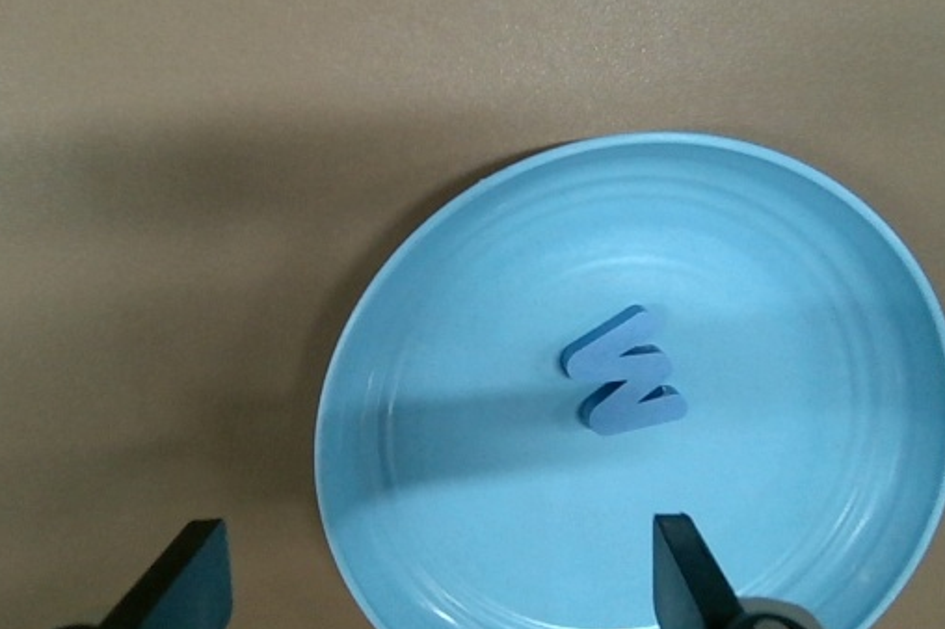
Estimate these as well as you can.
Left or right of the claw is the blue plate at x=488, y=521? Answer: Right
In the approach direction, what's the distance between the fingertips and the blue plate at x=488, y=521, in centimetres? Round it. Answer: Roughly 7 cm
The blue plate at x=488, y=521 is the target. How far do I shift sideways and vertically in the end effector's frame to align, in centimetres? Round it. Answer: Right 1 cm; down 4 cm
